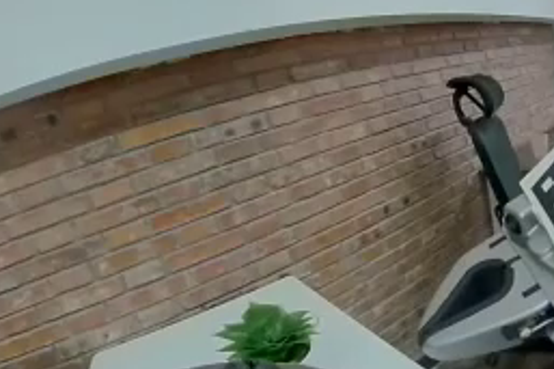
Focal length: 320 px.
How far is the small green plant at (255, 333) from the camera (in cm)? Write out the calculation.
Actual span ≈ 14.0 cm
Endpoints: (218, 333), (313, 333)
Span in the image = 313 - 218 = 95 px
Distance = focal length * actual span / span in the image = 320 * 14.0 / 95 = 47.2 cm
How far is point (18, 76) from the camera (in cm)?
61.2
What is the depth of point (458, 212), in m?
1.27
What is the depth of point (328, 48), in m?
1.02
